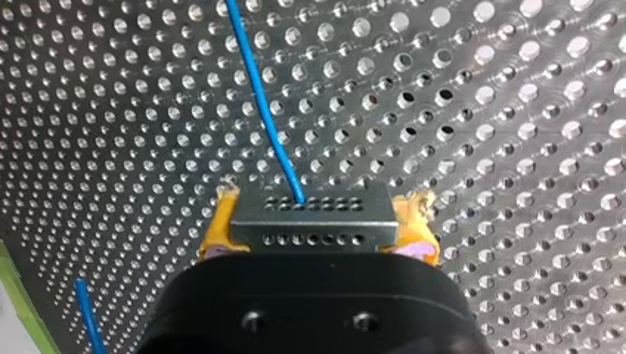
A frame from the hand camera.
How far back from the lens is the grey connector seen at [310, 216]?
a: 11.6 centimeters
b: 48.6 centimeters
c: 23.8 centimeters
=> a: 11.6 centimeters
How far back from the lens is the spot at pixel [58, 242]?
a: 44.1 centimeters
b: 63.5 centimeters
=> a: 44.1 centimeters
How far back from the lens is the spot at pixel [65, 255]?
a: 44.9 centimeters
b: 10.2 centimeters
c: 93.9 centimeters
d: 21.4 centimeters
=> a: 44.9 centimeters
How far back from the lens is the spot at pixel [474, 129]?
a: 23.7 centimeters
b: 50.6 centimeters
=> a: 23.7 centimeters
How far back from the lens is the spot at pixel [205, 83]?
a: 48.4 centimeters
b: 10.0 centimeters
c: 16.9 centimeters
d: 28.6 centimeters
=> d: 28.6 centimeters
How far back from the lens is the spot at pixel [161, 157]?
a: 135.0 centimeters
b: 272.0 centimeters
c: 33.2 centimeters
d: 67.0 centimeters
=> c: 33.2 centimeters
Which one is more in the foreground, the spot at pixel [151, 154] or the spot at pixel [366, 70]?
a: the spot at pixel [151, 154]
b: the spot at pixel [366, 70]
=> b: the spot at pixel [366, 70]
